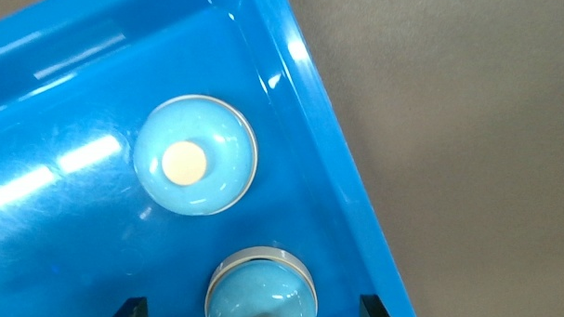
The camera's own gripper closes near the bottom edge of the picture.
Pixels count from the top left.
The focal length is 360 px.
**Question:** Is the tray at pixel (331, 161) higher or lower than the gripper's aim point in the wrist camera, and by what distance in centimetres? Just the number. Count up as positive.
**Answer:** +6.3

**Question:** Looking down the gripper's axis, how far ahead of the tips is the tray at pixel (331, 161) in centimetres? Just the number.
**Answer:** 1.6

